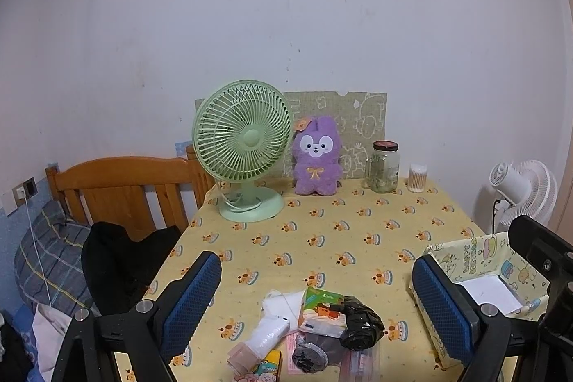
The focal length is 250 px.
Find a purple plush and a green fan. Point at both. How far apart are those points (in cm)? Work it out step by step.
Purple plush: at (316, 146), depth ≈ 69.3 cm
Green fan: at (243, 126), depth ≈ 46.7 cm
Gap across the image ≈ 14.2 cm
Depth gap = 69.3 - 46.7 = 22.6 cm
Straight-line distance = √(gap across the image² + depth gap²) = √(14.2² + 22.6²) = 26.7 cm
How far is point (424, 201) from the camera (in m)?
0.663
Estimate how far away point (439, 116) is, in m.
0.755
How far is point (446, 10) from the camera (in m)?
0.607
